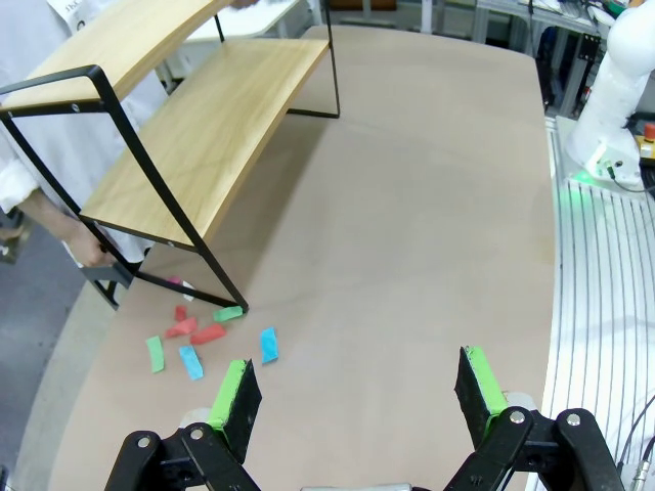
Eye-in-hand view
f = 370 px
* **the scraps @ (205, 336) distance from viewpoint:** 0.46 meters
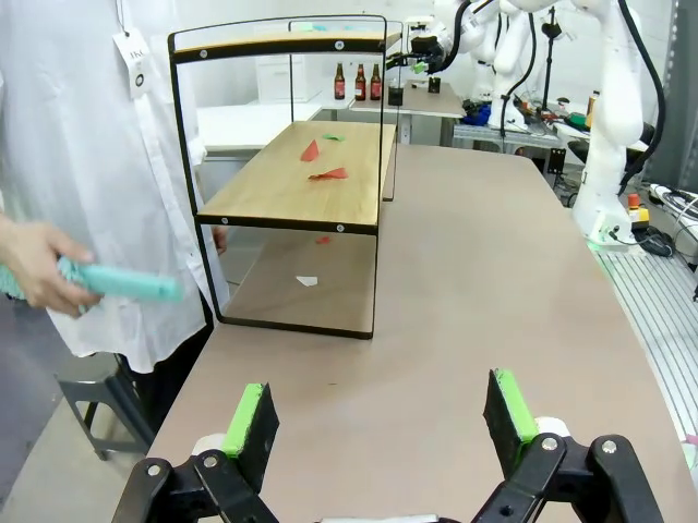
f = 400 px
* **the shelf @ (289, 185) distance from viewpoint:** 0.48 meters
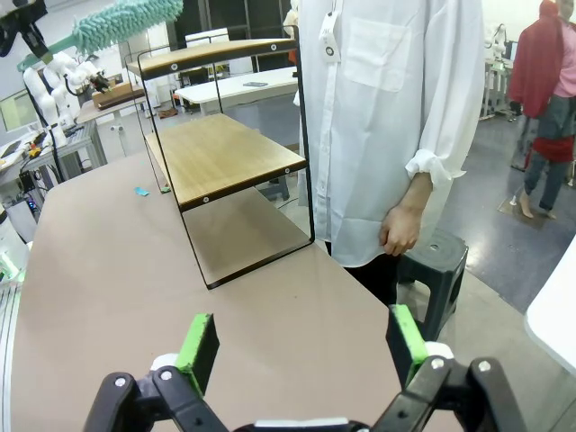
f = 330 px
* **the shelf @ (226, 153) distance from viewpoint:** 0.54 meters
